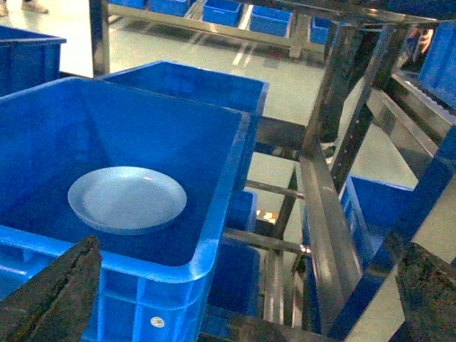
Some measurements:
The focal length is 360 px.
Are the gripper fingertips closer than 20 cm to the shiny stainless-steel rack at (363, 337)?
No.
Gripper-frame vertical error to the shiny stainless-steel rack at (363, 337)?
24.2 cm down.
